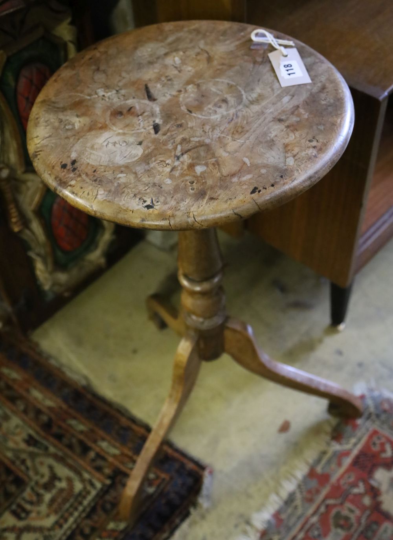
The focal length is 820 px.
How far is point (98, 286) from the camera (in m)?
1.611
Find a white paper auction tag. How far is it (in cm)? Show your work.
Pixel: (289, 67)
Opposite edges: (274, 50), (303, 83)
Size in pixels = √((303 − 274)² + (83 − 50)²) = 44 px
Real size ≈ 5.6 cm
Depth = focal length × real size ÷ size in pixels = 820 × 5.6 ÷ 44 = 104.4 cm
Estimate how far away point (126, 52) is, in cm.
110.4
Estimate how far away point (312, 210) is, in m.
1.303
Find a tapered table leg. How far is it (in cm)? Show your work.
Pixel: (162, 425)
Opposite edges: (123, 519), (196, 337)
Size in pixels = √((196 − 123)² + (519 − 337)²) = 196 px
Real size ≈ 29.8 cm
Depth = focal length × real size ÷ size in pixels = 820 × 29.8 ÷ 196 = 124.7 cm
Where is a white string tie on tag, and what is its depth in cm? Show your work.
Pixel: (270, 40)
Opposite edges: (251, 32), (293, 46)
Size in pixels = √((293 − 251)² + (46 − 32)²) = 44 px
Real size ≈ 6.0 cm
Depth = focal length × real size ÷ size in pixels = 820 × 6.0 ÷ 44 = 111.8 cm
